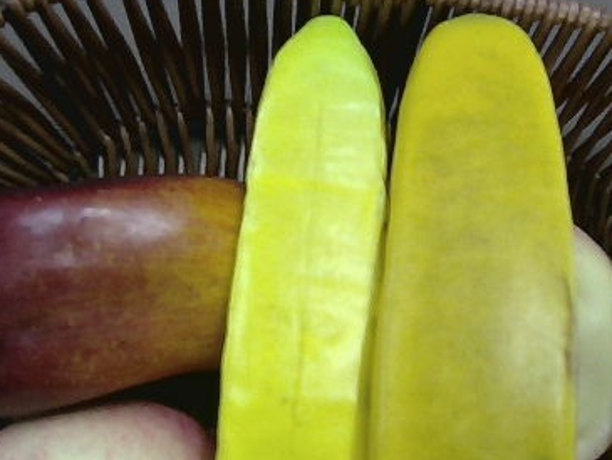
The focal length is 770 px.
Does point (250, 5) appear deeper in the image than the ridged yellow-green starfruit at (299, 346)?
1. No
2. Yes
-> 2. Yes
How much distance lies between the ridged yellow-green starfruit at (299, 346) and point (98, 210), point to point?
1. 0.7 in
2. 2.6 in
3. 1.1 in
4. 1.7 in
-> 2. 2.6 in
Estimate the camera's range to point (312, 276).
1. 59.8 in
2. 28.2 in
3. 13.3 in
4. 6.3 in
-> 4. 6.3 in
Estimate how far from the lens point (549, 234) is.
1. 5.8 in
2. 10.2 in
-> 1. 5.8 in
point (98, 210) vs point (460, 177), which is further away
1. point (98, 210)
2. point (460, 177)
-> 1. point (98, 210)
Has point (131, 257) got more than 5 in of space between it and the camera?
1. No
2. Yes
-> 2. Yes
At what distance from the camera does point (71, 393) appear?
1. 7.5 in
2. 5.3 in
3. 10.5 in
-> 1. 7.5 in
